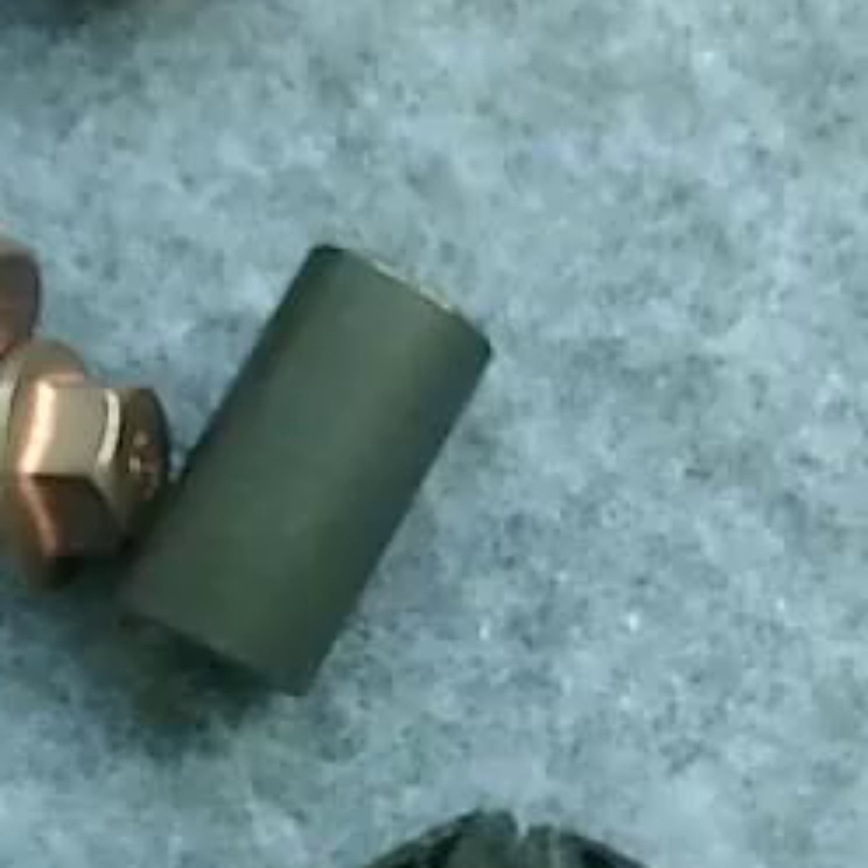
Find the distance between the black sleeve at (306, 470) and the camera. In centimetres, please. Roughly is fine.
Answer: 12 cm.
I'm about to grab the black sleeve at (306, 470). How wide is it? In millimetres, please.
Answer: 17 mm.
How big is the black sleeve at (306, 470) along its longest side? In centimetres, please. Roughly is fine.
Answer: 3 cm.
